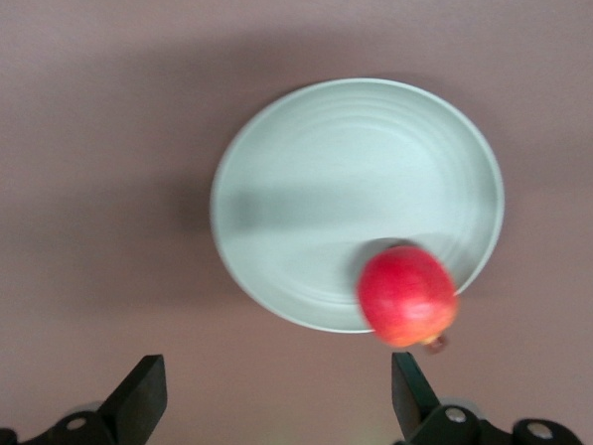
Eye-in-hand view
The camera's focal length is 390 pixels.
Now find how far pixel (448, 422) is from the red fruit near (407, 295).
18.7 centimetres

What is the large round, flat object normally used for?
Serving or holding food

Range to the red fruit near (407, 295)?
28.2 centimetres

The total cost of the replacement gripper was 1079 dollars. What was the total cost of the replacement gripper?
The total cost of the replacement gripper was 1079 dollars.

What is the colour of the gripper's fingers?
Black

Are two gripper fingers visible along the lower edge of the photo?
Yes, two are visible.

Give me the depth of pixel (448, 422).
10.0 centimetres

